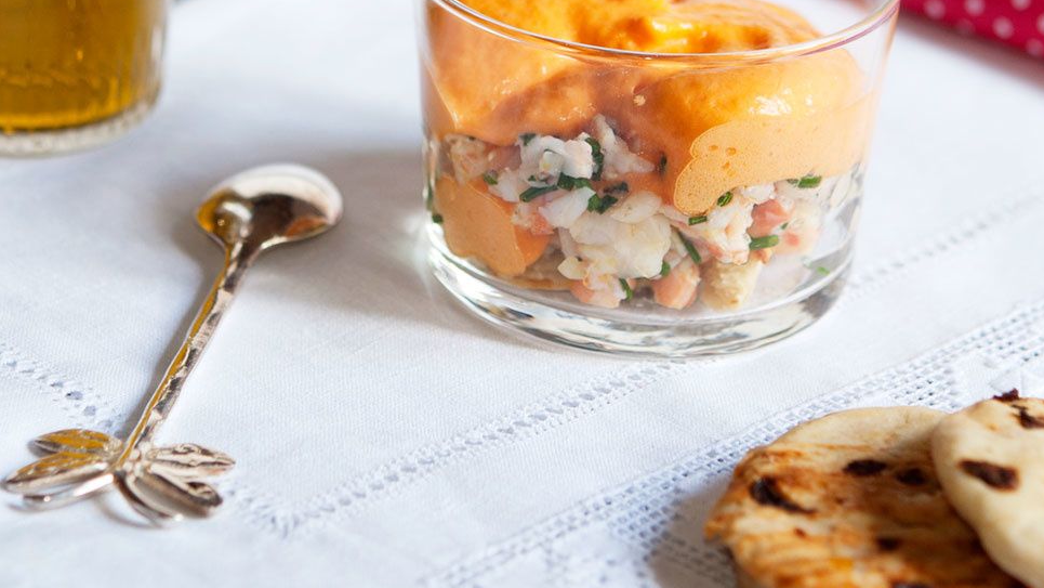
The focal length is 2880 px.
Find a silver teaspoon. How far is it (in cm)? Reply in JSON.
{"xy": [185, 465], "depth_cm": 47.6}
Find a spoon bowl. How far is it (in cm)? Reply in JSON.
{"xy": [269, 207], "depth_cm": 55.3}
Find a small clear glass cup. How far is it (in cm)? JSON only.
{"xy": [649, 130], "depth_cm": 49.8}
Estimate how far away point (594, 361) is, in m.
0.519
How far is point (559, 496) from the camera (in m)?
0.481
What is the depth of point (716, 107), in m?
0.497
